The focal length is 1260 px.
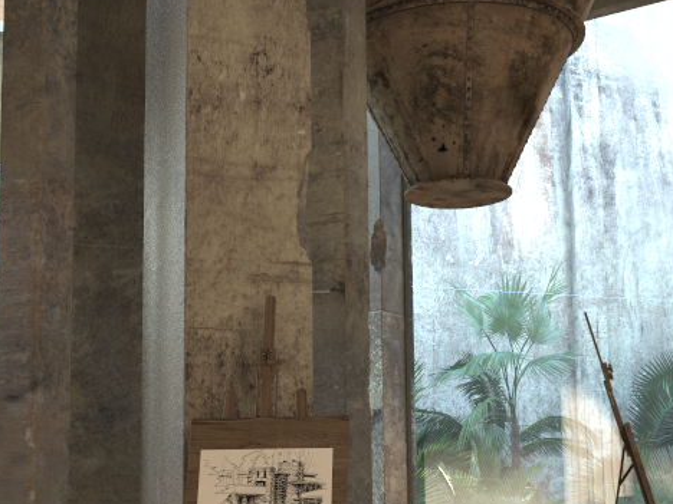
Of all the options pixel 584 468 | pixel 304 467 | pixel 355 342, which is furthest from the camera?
pixel 584 468

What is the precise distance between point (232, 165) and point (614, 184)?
53.3 meters

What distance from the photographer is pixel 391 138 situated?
32.2ft

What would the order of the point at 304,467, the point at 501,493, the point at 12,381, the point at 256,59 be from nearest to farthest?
the point at 304,467, the point at 256,59, the point at 12,381, the point at 501,493

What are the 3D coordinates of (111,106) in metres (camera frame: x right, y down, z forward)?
(-1.71, -1.09, 9.63)

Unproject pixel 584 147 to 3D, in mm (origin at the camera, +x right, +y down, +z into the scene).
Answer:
(10842, -4528, 56701)

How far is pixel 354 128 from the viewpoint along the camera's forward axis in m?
7.99

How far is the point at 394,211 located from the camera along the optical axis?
41.1 ft

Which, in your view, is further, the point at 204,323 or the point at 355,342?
the point at 355,342

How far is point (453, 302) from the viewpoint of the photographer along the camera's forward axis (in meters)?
53.3

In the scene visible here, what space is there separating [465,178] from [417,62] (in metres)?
0.92

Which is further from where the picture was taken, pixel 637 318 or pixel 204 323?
pixel 637 318

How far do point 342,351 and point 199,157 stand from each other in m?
2.00

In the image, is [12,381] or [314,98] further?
[314,98]

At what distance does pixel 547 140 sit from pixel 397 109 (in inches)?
1872

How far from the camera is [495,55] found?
9373mm

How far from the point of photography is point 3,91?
7436 mm

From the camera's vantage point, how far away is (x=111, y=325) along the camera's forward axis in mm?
9343

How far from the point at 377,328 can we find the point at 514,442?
39152 mm

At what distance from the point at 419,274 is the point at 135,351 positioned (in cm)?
4309

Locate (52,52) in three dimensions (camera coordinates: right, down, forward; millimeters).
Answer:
(-1661, -1161, 7432)

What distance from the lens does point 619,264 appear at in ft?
187

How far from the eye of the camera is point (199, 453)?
5.39 meters
